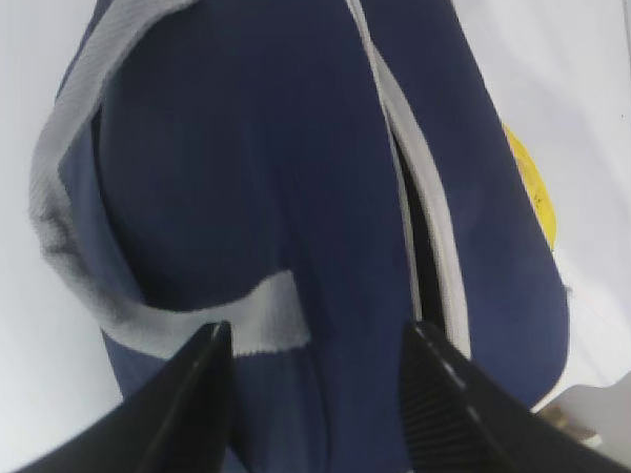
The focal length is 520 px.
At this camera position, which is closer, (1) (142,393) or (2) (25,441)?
(1) (142,393)

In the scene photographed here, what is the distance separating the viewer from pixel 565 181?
0.511m

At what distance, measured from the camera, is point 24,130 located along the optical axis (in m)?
0.320

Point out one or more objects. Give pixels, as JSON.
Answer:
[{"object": "bag", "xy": [257, 178]}, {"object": "zipper", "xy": [408, 230]}]

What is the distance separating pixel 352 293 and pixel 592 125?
0.492 metres

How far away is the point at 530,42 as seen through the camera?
527 mm

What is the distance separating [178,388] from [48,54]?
1.056 feet

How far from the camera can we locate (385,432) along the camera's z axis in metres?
0.169

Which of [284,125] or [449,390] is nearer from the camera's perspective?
[449,390]

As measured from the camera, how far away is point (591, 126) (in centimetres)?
54.2

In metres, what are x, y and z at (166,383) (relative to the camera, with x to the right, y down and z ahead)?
(-0.025, 0.025, 0.089)

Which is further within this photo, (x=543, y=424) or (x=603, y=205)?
(x=603, y=205)

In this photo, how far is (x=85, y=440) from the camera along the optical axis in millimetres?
72

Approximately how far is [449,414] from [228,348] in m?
0.047

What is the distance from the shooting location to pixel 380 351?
0.532 feet

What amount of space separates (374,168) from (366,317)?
0.046m

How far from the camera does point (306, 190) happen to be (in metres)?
0.156

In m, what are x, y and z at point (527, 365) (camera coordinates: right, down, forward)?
(0.077, 0.047, 0.192)
